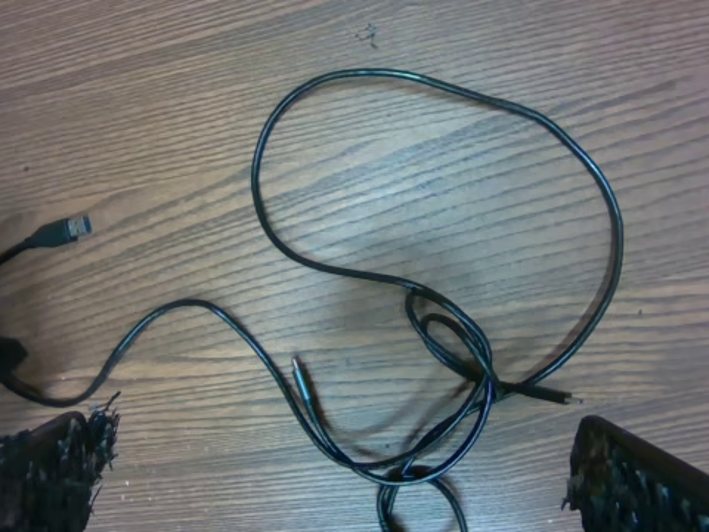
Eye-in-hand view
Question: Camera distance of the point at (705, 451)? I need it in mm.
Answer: About 298 mm.

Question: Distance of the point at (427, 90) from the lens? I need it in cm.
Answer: About 31.0 cm.

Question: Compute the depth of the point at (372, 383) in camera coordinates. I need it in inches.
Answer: About 12.4 in.

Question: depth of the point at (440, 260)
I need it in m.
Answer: About 0.311 m.

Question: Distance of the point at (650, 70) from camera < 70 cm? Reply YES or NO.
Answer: YES.

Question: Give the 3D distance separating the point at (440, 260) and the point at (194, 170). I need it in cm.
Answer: About 17.7 cm.

